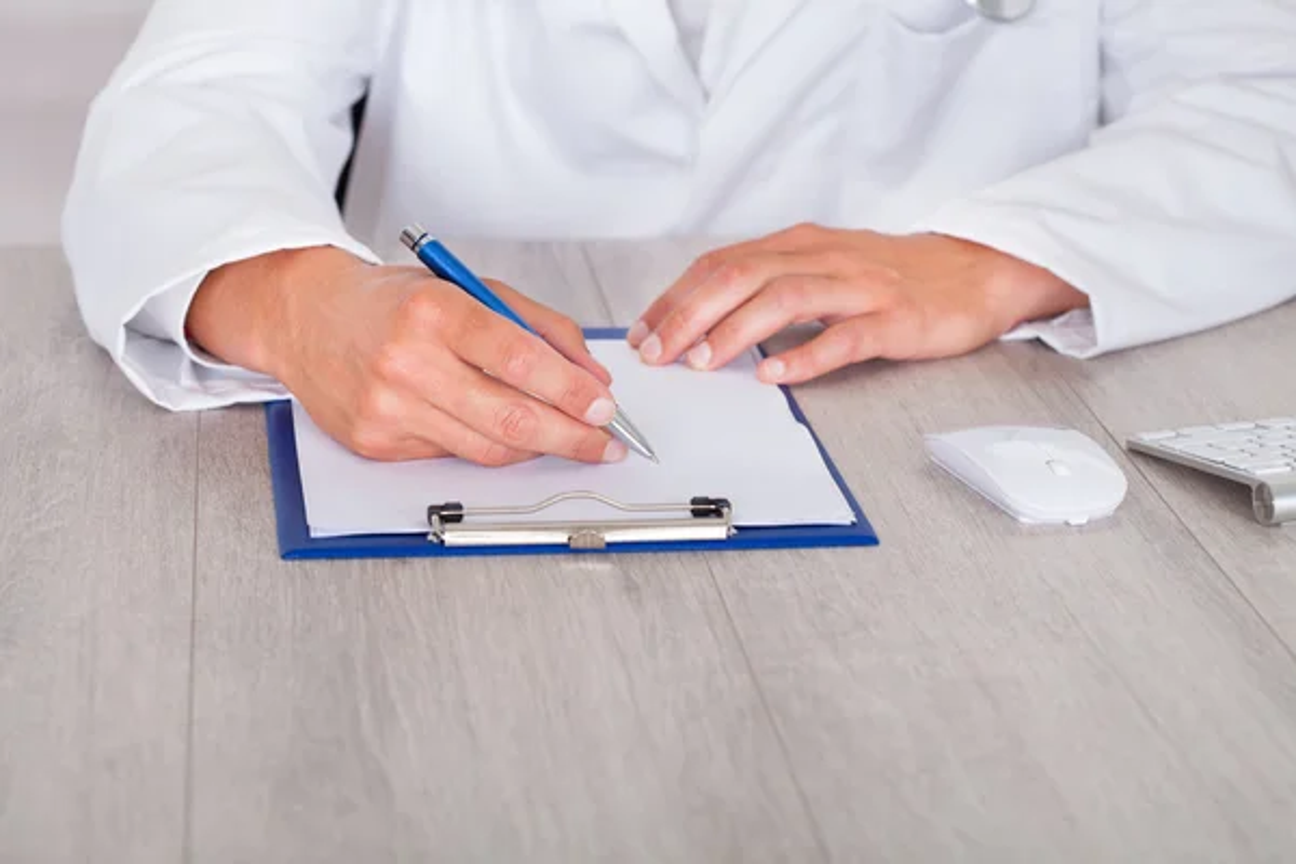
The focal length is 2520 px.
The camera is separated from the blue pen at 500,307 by 1046 mm.
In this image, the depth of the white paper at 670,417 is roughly 1071 mm.
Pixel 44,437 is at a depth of 1039 mm.
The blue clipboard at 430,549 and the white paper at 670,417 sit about 159 mm from each other.
